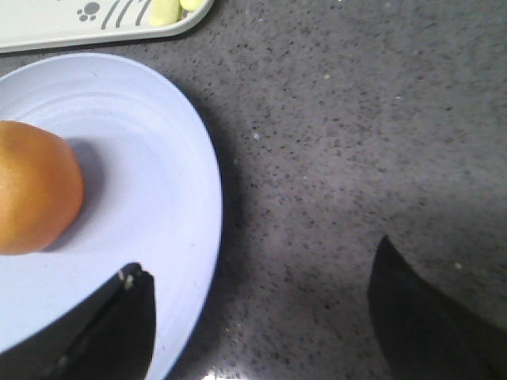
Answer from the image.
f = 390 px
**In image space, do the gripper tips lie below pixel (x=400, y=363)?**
No

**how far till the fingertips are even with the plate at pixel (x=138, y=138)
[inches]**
5.6 inches

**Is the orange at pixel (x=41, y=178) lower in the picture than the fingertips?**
No

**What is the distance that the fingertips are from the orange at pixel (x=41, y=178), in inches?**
5.6 inches

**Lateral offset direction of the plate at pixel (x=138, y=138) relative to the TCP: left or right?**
Left

